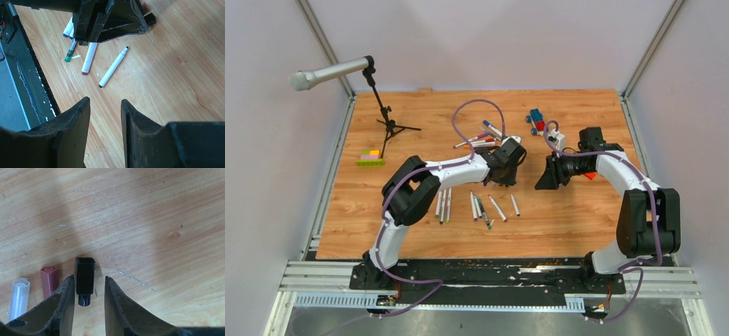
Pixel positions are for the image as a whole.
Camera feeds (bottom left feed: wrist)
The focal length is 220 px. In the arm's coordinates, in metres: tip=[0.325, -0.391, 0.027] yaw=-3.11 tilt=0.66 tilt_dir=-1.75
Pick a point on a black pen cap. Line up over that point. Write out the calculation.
Black pen cap: at (85, 274)
Going straight down, the gripper lands at: (89, 281)
Error right in the picture ≈ -0.003 m
Error up in the picture ≈ 0.005 m
Picture right, in the arm's axes = (cos(yaw), sin(yaw)) = (cos(-3.11), sin(-3.11)) = (-1.000, -0.032)
Picture up, in the arm's axes = (-sin(yaw), cos(yaw)) = (0.032, -1.000)
Move = error right * picture right + error up * picture up = -0.003 * (-1.000, -0.032) + 0.005 * (0.032, -1.000) = (0.003, -0.005) m
Goal = tip + move = (0.325, -0.391) + (0.003, -0.005) = (0.328, -0.396) m
Distance to move = sqrt(0.003^2 + (-0.005)^2) = 0.006 m
Lined up before moving (within 0.02 m)? 0.006 < 0.02, so yes
